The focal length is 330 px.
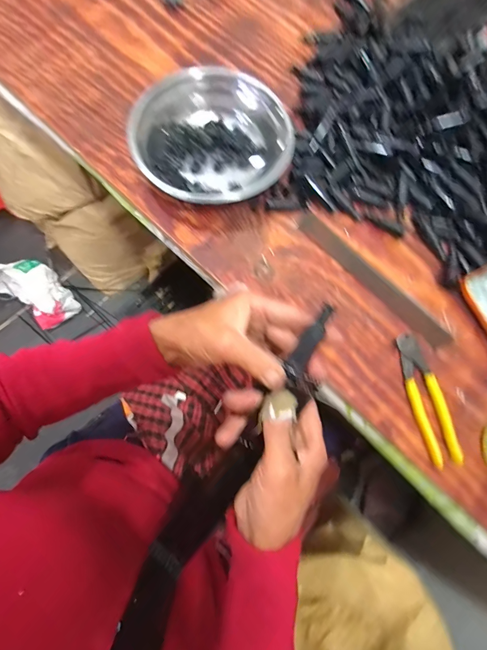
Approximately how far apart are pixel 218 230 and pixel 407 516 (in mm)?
986

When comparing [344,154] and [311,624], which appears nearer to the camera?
[344,154]

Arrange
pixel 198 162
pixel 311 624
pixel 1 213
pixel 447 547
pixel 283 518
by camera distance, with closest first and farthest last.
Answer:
pixel 283 518, pixel 198 162, pixel 311 624, pixel 447 547, pixel 1 213

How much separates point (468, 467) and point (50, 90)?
0.811 meters

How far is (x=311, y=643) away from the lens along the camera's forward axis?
611 millimetres

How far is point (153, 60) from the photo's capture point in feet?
2.022

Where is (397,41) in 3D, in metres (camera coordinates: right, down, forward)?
(0.265, -0.487, 0.572)

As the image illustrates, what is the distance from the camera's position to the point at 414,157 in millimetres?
510

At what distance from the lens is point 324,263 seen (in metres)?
0.488

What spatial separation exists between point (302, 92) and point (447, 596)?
1.124 meters

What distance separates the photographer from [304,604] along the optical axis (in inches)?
25.65

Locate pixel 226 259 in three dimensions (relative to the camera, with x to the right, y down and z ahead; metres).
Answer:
(-0.024, -0.095, 0.484)

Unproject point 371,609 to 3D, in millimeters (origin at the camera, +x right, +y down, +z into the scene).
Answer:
(230, 508, 596)

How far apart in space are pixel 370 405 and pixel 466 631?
0.679 metres

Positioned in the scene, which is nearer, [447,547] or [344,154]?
[344,154]

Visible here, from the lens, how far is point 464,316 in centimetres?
47.0

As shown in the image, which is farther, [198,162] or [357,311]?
[198,162]

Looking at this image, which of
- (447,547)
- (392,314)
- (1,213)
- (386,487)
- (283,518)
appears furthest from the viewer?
(1,213)

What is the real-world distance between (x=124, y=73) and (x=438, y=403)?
0.764m

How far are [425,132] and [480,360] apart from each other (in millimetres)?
352

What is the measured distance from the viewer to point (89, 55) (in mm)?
603

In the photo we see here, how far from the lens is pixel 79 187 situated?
2.804 ft

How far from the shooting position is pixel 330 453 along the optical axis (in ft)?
3.877
